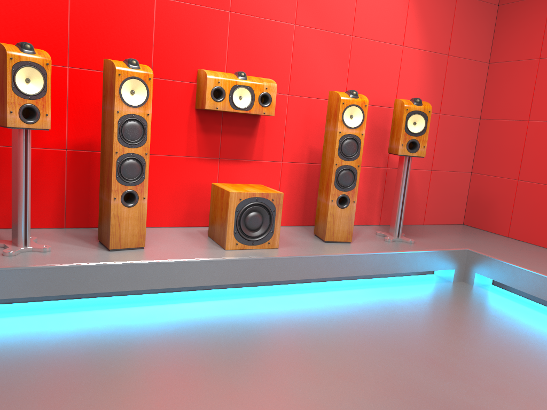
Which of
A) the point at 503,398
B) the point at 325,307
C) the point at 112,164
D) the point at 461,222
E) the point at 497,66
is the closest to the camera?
the point at 503,398

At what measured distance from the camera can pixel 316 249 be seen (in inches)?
121

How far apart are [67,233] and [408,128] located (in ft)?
7.85

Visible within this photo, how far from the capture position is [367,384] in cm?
196

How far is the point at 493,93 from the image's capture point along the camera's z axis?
4.26 m

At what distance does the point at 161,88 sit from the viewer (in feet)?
10.2

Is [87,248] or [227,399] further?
[87,248]

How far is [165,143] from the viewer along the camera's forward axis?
3195 millimetres

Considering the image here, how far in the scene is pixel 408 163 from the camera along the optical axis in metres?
3.49

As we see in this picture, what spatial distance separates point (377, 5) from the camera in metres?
3.69

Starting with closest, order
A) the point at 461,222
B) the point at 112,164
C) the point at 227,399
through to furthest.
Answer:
the point at 227,399 → the point at 112,164 → the point at 461,222

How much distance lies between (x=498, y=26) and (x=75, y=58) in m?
3.54

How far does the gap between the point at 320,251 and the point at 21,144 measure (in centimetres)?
181

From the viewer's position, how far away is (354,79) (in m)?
3.73

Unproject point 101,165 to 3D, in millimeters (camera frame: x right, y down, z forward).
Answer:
(-977, -223, 2695)

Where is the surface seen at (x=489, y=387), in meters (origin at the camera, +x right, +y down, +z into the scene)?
(0.92, 0.78, 2.02)

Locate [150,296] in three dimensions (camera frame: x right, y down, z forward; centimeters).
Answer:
(-70, 52, 269)

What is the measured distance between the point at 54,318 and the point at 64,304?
0.18m

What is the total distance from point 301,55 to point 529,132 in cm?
203

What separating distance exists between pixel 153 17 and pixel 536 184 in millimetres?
3206

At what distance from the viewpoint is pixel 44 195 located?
294 centimetres

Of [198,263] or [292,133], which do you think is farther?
[292,133]

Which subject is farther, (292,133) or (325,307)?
(292,133)
